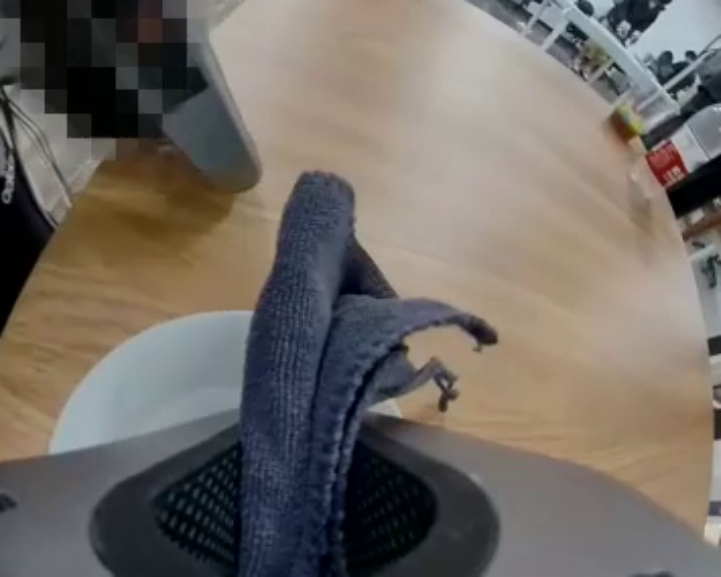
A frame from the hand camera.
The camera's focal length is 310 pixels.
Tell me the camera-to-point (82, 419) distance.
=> 8.8 cm
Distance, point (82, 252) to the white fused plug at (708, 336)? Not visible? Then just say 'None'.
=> None
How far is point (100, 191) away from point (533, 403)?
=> 27.8 cm
